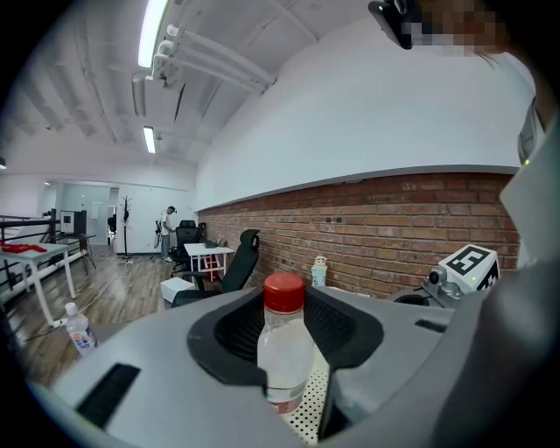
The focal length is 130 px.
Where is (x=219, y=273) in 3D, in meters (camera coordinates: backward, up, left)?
(-2.294, -0.969, 1.168)

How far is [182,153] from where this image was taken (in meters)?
3.354

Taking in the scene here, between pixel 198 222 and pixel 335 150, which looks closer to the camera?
pixel 335 150

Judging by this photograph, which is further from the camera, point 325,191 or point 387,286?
point 325,191

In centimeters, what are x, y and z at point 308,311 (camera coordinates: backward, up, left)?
(-9.9, -7.5, -2.3)

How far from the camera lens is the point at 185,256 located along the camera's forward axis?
7.285 ft

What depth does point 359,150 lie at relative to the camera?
57.9cm

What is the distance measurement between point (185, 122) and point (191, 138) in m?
0.631

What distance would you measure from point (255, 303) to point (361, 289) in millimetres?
816

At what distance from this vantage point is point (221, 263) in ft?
6.006

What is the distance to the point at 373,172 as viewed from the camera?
1.811ft

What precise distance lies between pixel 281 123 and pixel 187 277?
115.07 inches

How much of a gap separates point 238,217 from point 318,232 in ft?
3.996

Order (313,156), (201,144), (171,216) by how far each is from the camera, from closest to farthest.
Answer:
(313,156)
(201,144)
(171,216)

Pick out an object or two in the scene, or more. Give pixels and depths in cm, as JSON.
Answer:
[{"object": "red cap", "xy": [284, 293], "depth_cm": 10.0}]

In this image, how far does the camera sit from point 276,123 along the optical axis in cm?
107.0

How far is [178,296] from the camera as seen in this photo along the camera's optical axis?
36.97 inches

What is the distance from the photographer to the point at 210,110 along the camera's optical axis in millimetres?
1885
